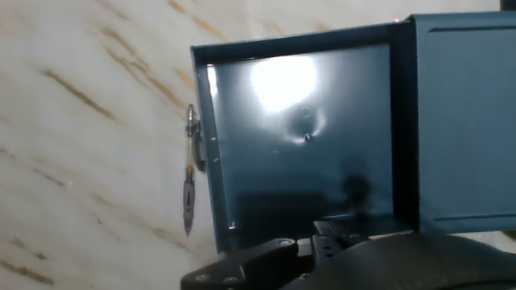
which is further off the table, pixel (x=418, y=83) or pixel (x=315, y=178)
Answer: Pixel (x=418, y=83)
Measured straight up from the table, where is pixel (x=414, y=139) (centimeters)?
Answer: About 7 cm
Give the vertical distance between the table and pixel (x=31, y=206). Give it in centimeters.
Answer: About 0 cm
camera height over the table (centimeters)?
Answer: About 40 cm
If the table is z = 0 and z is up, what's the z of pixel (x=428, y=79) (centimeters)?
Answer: About 8 cm
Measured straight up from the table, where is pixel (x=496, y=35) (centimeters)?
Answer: About 8 cm
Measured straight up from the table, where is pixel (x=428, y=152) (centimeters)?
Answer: About 8 cm
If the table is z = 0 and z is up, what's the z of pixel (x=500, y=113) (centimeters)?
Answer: About 7 cm
